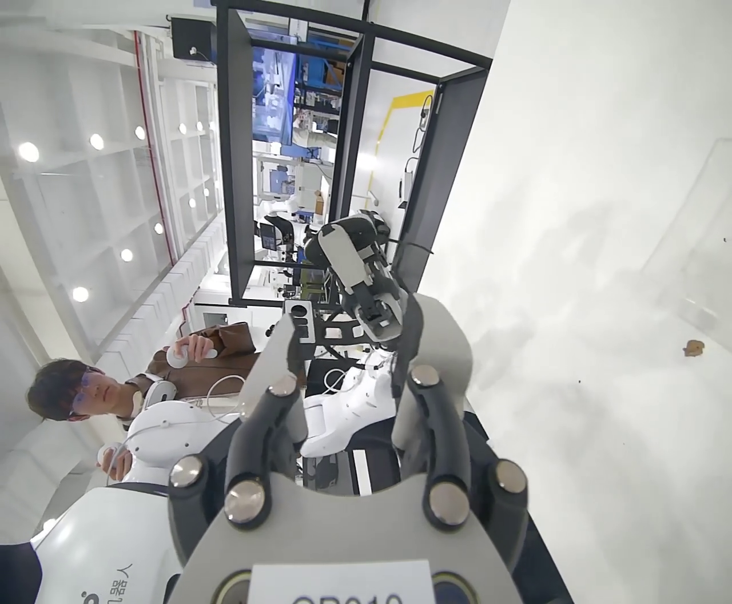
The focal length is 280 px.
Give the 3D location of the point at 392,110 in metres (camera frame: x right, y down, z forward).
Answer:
(0.217, -1.361, 2.034)

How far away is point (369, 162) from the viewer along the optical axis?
2673 mm

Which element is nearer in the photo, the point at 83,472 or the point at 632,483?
the point at 632,483

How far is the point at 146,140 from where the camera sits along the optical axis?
12.301ft

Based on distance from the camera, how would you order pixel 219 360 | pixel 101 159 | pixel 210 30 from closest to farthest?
pixel 219 360
pixel 210 30
pixel 101 159

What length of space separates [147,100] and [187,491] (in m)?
5.135

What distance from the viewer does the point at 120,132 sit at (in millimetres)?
3291

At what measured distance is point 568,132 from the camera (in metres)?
0.272

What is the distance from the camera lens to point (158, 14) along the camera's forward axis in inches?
90.23

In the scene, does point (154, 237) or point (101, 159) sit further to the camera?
point (154, 237)

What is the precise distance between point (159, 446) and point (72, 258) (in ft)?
12.061

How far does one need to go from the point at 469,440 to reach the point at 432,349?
2.8cm

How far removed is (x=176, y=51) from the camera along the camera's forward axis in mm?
2553

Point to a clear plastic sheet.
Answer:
[697,239]

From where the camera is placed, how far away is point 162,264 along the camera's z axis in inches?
167.84

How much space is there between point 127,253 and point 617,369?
4796 millimetres

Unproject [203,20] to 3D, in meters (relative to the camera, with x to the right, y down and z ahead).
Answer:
(-1.502, -2.546, 2.358)

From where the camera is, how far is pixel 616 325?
22.7 centimetres
